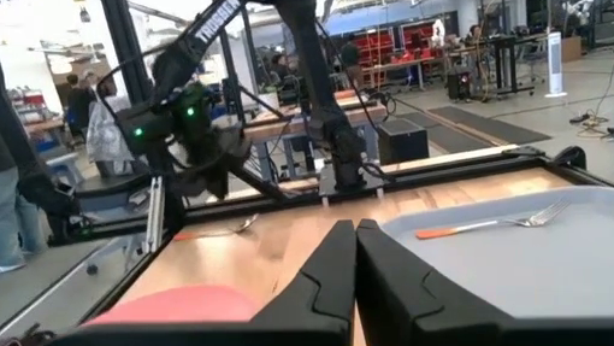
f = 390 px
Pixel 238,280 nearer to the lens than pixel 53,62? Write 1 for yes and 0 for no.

1

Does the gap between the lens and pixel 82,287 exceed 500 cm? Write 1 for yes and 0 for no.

0

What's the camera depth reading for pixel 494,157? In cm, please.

80 cm

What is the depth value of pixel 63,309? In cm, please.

246 cm

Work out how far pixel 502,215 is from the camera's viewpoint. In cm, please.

56 cm

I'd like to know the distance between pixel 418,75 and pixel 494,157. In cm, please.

491 cm

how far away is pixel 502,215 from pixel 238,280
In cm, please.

39 cm

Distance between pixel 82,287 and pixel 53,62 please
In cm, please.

350 cm

